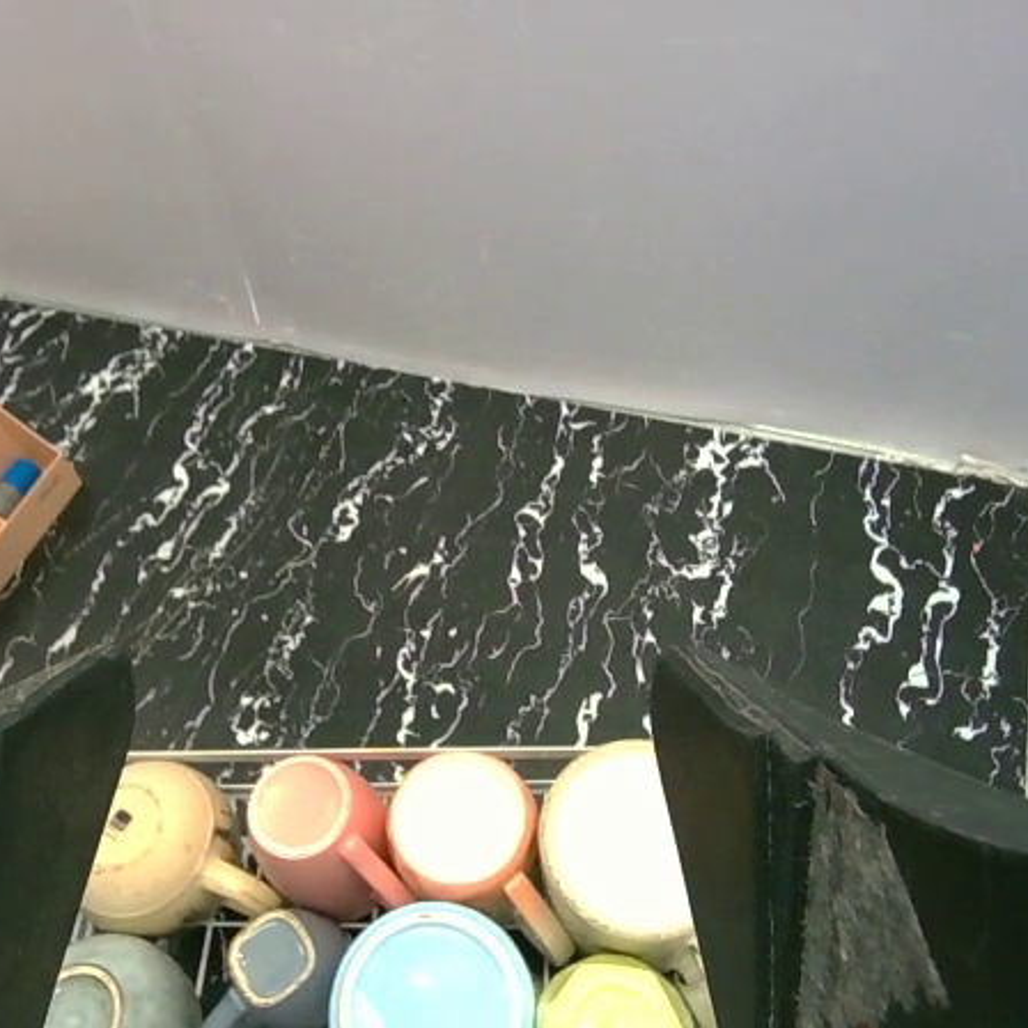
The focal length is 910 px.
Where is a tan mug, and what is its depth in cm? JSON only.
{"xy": [611, 861], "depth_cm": 44.3}
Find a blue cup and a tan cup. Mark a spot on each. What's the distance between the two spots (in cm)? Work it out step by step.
Blue cup: at (432, 1008), depth ≈ 44.2 cm
Tan cup: at (168, 866), depth ≈ 50.0 cm
Offset in the image plane ≈ 15.6 cm
Depth offset = 50.0 - 44.2 = 5.8 cm
Straight-line distance = sqrt(offset in the image plane^2 + depth offset^2) = sqrt(15.6^2 + 5.8^2) = 16.6 cm
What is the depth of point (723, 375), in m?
0.77
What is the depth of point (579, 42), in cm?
59.8
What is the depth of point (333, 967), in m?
0.46
